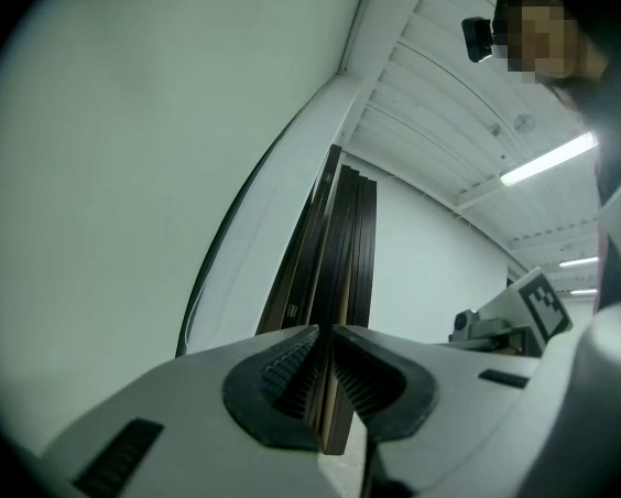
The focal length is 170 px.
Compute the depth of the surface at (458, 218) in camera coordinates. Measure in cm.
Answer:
228.3 cm.
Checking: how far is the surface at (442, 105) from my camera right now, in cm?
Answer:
100.3 cm.
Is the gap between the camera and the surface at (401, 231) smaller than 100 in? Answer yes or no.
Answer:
Yes.
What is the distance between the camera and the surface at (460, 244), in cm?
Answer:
218.5 cm.
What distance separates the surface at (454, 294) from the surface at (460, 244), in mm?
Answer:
902 mm.
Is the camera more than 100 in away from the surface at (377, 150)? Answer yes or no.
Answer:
No.
